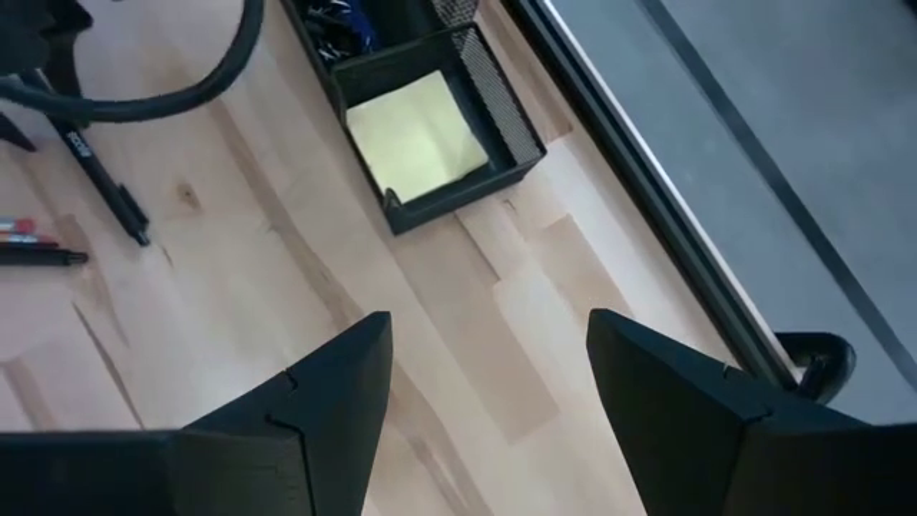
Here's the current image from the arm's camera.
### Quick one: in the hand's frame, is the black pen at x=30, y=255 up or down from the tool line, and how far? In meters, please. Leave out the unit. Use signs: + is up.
-0.037

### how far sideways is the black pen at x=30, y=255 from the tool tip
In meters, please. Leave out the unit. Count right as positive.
-0.257

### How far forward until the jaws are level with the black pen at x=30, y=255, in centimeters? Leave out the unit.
15.3

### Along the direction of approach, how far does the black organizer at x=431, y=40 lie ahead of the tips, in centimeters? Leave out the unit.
26.6

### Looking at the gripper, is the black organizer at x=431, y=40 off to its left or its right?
left

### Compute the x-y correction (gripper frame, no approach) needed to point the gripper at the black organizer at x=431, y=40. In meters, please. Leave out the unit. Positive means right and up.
[-0.030, 0.083]

